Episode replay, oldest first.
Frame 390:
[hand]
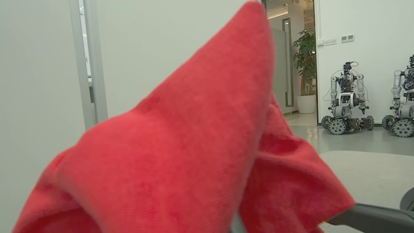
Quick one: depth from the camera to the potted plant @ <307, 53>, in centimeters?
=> Depth: 476.2 cm.
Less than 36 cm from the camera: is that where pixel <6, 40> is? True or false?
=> false
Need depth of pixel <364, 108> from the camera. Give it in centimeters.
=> Its depth is about 366.7 cm.
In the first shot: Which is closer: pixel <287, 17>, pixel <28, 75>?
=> Looks like pixel <28, 75>.
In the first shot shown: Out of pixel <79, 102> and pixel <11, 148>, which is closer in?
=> That would be pixel <11, 148>.
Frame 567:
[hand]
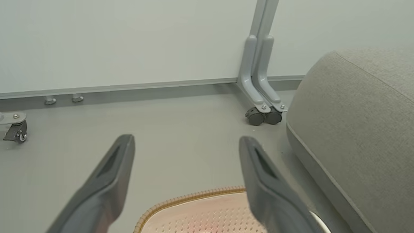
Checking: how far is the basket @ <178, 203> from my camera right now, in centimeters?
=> Its depth is about 44.5 cm.
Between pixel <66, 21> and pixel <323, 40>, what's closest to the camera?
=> Pixel <66, 21> sits closer.
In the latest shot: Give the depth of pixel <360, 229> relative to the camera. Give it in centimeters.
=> The depth is 52.9 cm.
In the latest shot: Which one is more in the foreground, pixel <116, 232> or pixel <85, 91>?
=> Pixel <116, 232>.
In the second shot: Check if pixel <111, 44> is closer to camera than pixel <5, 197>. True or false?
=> false
